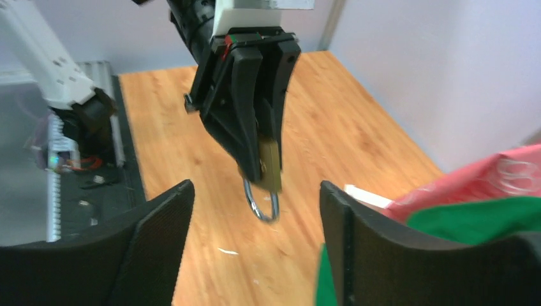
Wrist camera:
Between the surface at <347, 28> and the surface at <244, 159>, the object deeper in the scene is the surface at <347, 28>.
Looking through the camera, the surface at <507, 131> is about fifty-eight centimetres away.
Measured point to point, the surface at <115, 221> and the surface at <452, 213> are thirty centimetres apart.
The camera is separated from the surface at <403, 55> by seventy-six centimetres.
